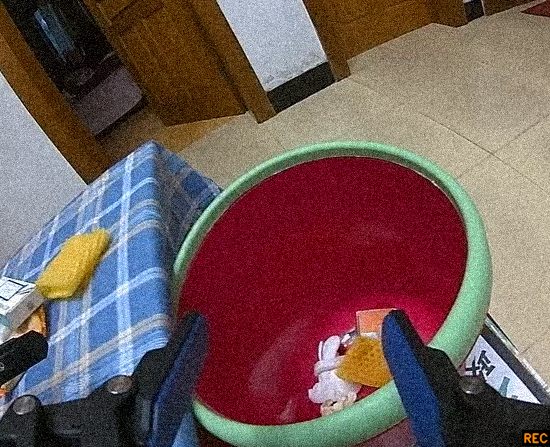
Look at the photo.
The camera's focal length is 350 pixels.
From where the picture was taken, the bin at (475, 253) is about 161 millimetres away.
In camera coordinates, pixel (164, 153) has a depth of 468 millimetres.
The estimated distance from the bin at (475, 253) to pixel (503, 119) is 1117 millimetres.
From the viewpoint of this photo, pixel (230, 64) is 1459 millimetres away.
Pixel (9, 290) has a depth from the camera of 281 millimetres.
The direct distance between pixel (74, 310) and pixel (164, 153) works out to 264 millimetres.
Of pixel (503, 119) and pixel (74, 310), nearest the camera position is pixel (74, 310).
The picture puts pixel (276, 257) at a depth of 362 millimetres.
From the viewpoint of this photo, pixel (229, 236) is 326 millimetres away.
